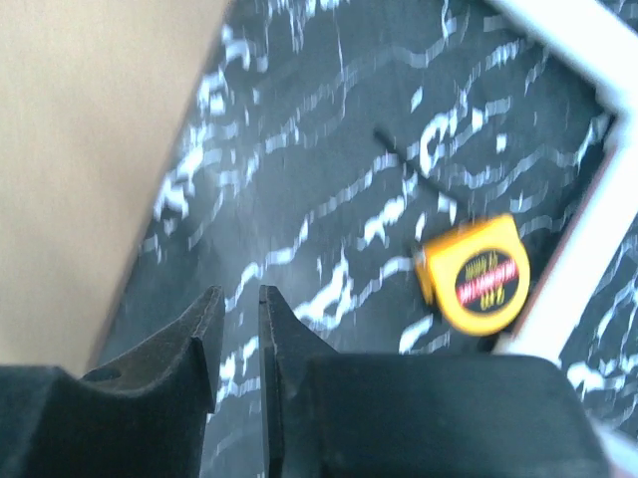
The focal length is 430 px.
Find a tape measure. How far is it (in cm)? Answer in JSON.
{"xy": [471, 268], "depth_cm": 23.1}
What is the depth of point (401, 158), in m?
0.235
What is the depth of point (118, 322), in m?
0.216
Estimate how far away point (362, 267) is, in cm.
24.0
